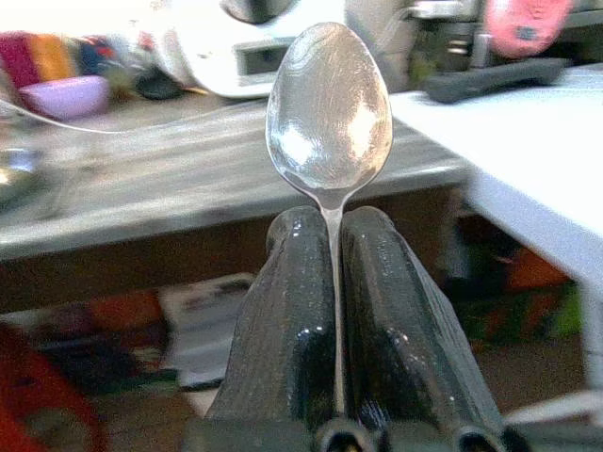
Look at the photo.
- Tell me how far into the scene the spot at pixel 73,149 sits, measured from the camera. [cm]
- I'd say 54.6 centimetres.
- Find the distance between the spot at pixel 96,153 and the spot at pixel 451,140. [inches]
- roughly 17.4 inches
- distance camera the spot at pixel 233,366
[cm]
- Depth: 5.9 centimetres.
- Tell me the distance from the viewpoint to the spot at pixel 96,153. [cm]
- Its depth is about 50.6 centimetres.
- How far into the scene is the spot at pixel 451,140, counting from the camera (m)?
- It's roughly 0.397 metres from the lens.
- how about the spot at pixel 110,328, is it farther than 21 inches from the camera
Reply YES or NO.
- YES
